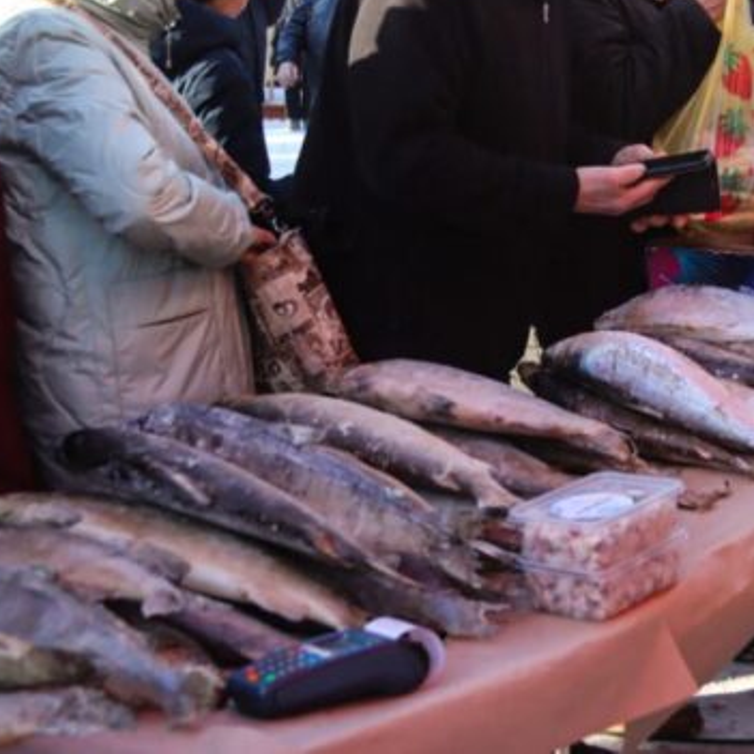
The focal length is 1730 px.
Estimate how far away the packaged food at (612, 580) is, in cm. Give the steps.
Edge pixels: (523, 586), (679, 565)
Actual size: about 21.1 cm
Apparent size = sqrt((679 - 523)^2 + (586 - 565)^2) = 157 px
Distance from the camera = focal length * actual size / apparent size = 1730 * 21.1 / 157 = 232.5 cm
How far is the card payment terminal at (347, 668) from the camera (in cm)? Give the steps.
Edge pixels: (226, 690), (443, 647)
Actual size: about 25.5 cm
Apparent size = sqrt((443 - 226)^2 + (690 - 647)^2) = 221 px
Distance from the camera = focal length * actual size / apparent size = 1730 * 25.5 / 221 = 199.6 cm
